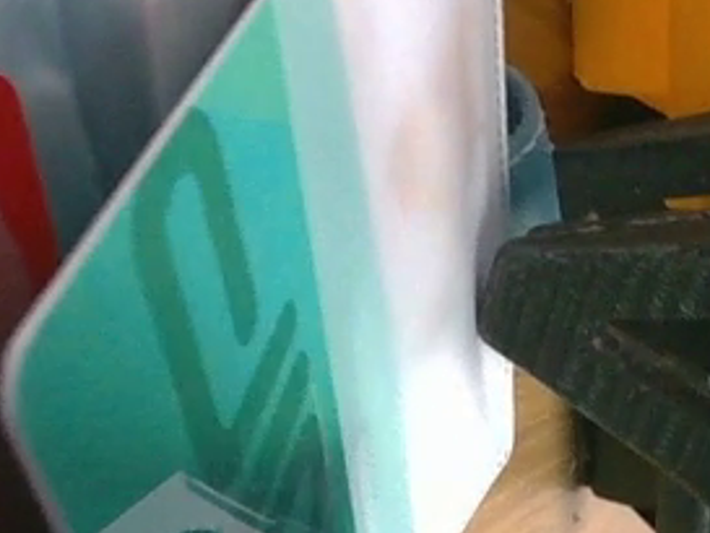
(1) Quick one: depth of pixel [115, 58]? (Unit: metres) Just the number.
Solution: 0.068
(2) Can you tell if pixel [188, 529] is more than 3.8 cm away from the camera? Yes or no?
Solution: yes
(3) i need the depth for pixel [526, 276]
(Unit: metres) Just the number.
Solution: 0.128
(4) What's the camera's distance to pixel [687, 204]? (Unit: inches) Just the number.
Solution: 6.2
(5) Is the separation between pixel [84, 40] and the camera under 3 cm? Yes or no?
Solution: no
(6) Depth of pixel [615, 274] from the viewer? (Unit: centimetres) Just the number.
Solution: 12.4
